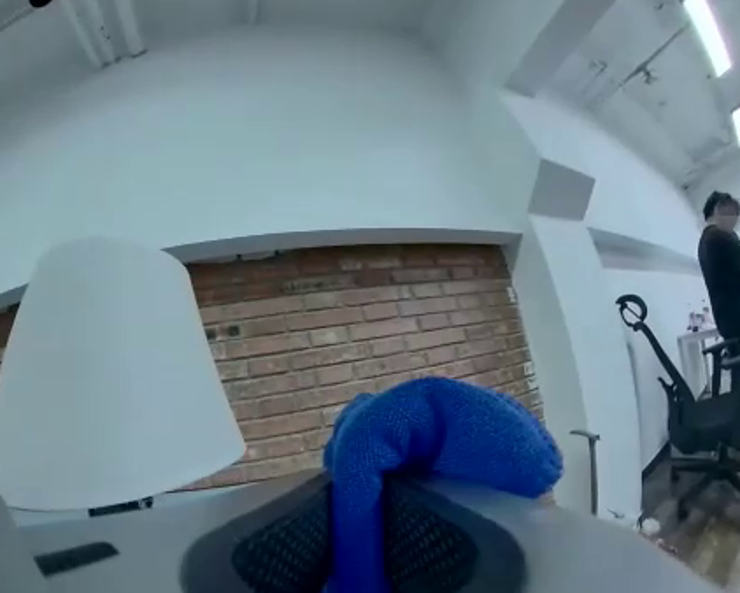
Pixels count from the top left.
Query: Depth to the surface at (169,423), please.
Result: 124 mm.
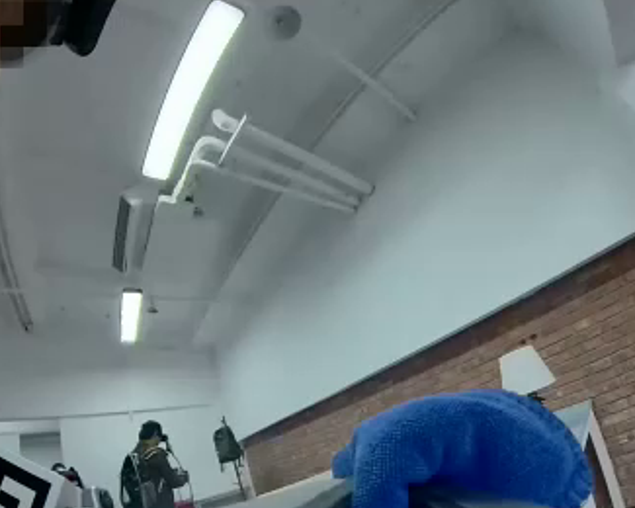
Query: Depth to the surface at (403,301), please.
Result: 2042 mm.
